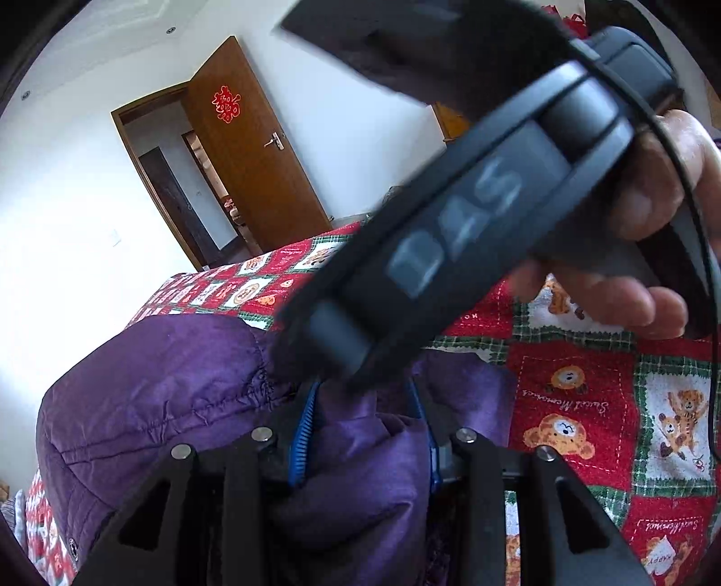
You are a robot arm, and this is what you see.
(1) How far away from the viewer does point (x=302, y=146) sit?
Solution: The z-distance from the camera to point (x=302, y=146) is 176.9 cm.
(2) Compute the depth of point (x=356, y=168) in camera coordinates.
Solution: The camera is separated from point (x=356, y=168) by 177.5 cm.
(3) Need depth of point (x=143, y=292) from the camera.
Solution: From the lens, point (x=143, y=292) is about 154.8 cm away.
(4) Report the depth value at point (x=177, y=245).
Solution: Measured from the camera, point (x=177, y=245) is 178.5 cm away.
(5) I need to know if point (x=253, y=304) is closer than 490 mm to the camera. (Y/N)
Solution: Y
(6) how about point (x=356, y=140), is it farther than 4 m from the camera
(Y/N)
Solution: N
